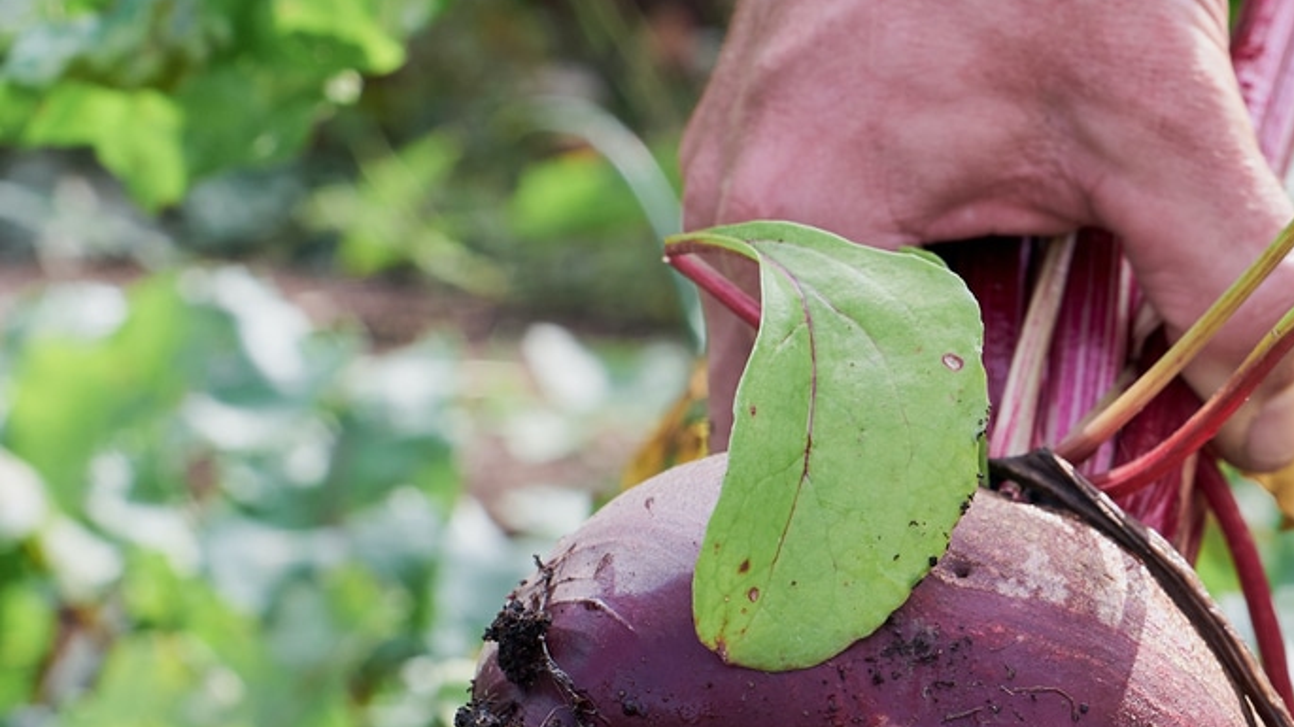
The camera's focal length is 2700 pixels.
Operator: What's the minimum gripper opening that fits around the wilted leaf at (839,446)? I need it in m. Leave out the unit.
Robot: 0.037
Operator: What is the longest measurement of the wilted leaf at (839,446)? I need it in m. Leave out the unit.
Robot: 0.063
